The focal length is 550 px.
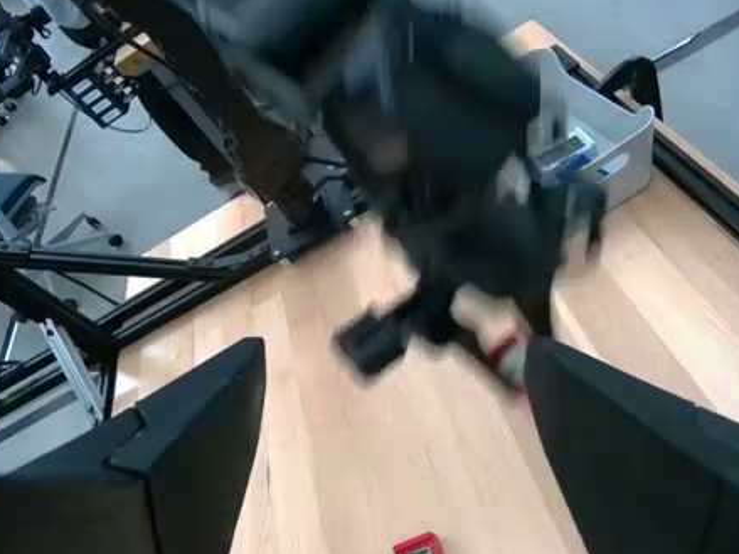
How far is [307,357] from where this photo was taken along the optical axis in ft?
1.997

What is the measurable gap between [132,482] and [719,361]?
1.530 feet

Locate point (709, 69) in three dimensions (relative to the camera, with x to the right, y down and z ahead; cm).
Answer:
(102.7, -62.7, 166.5)

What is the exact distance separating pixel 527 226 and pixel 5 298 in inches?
26.50

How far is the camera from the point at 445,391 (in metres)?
0.509

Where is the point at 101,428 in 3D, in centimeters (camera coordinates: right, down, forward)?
(-3.3, 1.9, 6.7)

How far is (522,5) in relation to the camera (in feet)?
7.693

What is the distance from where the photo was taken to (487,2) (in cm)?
249.7

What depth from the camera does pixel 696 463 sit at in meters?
0.063

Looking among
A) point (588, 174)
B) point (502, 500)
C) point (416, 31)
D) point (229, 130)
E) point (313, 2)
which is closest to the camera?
point (416, 31)

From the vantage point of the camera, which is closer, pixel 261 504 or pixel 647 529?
pixel 647 529

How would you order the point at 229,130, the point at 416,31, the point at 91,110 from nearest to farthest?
the point at 416,31 → the point at 229,130 → the point at 91,110

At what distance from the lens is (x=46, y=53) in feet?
5.806

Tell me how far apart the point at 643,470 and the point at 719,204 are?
1.636 feet

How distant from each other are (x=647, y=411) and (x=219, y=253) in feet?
2.428

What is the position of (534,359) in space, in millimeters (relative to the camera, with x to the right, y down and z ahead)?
(31, 15, 104)

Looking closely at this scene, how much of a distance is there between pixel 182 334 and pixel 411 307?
523 millimetres

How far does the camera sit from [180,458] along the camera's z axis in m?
0.065

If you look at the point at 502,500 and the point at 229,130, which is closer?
the point at 502,500

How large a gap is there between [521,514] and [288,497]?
0.713 feet

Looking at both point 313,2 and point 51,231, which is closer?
point 313,2

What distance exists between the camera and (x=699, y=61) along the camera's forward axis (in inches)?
66.93

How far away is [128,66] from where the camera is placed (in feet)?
5.731
